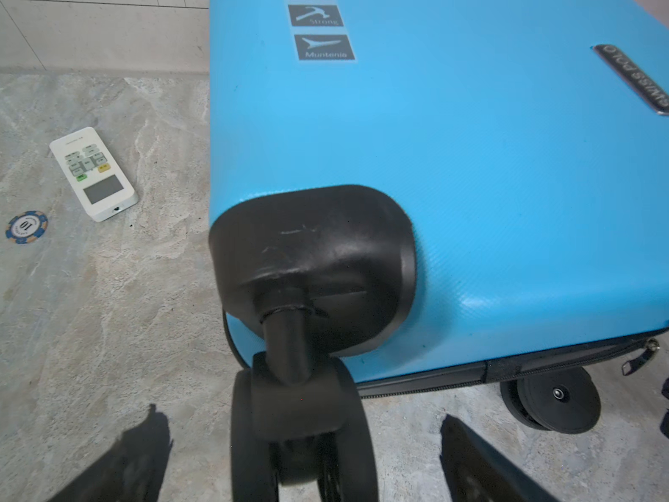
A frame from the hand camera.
Of the white remote and the wheel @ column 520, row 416, which would the gripper's fingertips have to travel farther to reach?
white remote
Does the blue poker chip lie within 31 centimeters of the gripper's fingertips in a direct line?
No.
